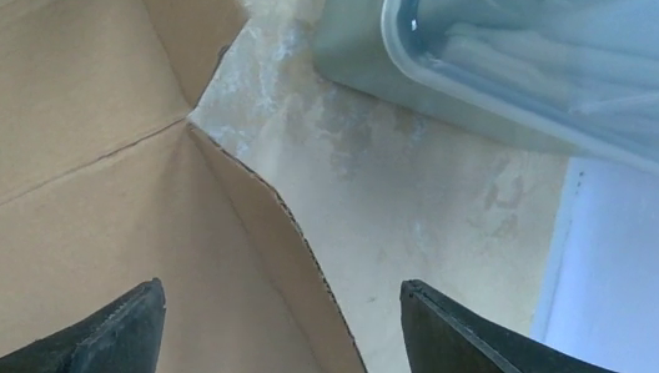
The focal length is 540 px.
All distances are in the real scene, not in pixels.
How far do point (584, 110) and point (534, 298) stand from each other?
21.3 centimetres

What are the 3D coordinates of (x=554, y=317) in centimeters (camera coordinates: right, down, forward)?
(17.3, 10.1, 43.3)

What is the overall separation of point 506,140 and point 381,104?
0.313 ft

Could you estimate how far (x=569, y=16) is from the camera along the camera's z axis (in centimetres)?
17.2

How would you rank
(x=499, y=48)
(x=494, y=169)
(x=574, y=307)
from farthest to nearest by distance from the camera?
(x=574, y=307) → (x=494, y=169) → (x=499, y=48)

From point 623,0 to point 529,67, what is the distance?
6.0 cm

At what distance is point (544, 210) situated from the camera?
41.6cm

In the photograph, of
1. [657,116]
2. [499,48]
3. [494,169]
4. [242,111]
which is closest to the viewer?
[499,48]

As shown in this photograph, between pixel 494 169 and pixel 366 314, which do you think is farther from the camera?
pixel 494 169

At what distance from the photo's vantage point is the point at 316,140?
327 mm

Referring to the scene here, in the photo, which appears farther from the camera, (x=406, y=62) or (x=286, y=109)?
(x=286, y=109)

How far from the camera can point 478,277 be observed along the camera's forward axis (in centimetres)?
39.2

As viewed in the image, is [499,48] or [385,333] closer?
[499,48]

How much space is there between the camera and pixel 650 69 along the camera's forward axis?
19.9cm

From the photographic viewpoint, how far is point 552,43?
0.192 meters

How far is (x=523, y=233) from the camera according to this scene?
1.341ft

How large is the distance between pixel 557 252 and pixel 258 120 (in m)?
0.260

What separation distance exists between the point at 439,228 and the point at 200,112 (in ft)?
0.589

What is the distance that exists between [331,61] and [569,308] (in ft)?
0.925

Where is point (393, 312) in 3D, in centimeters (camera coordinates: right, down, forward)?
(4.1, 8.2, 36.0)

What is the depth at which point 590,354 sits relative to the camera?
0.417 metres

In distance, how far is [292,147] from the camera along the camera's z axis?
0.320m

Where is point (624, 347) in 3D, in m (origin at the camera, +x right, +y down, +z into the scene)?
(0.206, 0.113, 0.398)
